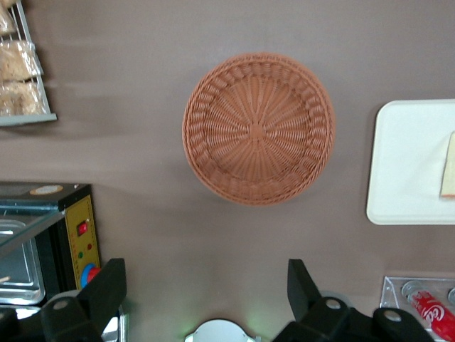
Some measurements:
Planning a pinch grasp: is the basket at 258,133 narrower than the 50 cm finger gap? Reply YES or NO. YES
